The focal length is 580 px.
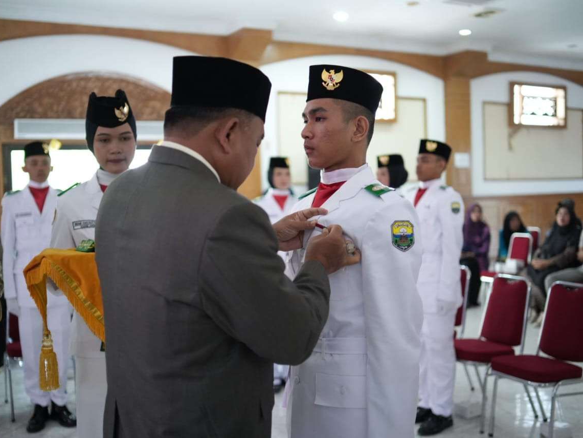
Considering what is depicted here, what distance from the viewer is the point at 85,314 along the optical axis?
6.67 feet

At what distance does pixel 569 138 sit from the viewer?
1191cm

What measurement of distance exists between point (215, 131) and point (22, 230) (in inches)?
147

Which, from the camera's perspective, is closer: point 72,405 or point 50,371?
point 50,371

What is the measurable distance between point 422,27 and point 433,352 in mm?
6558

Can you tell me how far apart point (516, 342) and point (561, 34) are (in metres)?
7.65

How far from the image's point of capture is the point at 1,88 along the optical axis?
714 cm

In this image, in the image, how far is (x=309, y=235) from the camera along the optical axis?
1.77 metres

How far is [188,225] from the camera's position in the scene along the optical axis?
3.82ft

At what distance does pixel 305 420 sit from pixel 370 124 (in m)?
0.99

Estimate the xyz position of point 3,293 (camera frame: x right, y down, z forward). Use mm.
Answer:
(-2390, 621, 4857)

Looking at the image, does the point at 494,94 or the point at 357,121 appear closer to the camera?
the point at 357,121

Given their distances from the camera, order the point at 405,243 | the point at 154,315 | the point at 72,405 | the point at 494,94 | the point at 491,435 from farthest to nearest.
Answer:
1. the point at 494,94
2. the point at 72,405
3. the point at 491,435
4. the point at 405,243
5. the point at 154,315

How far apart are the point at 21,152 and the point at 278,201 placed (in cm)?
351

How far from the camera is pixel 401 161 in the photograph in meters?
5.71

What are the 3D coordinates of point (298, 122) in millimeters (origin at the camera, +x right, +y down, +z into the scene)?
(109, -1492, 8961)

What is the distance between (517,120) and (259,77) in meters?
10.9

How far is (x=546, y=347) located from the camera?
3.52 meters

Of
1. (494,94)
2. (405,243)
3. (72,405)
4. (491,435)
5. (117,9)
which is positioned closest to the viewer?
(405,243)

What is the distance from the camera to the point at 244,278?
1.14 meters

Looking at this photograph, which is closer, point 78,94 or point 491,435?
point 491,435

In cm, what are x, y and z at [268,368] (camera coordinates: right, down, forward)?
(-5, 35, 135)

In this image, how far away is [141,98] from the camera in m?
8.05
